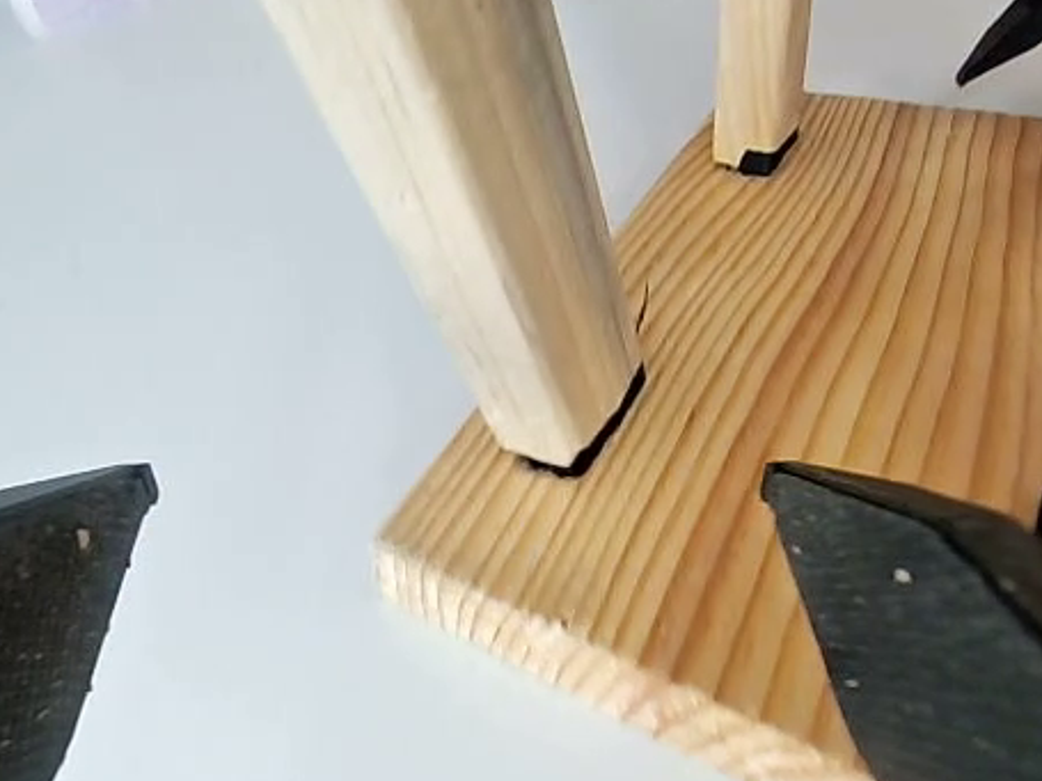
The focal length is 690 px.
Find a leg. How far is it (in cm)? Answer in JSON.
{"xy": [427, 51], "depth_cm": 8.8}
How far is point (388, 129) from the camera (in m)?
0.098
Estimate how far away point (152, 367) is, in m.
0.227
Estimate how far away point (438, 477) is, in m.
0.154
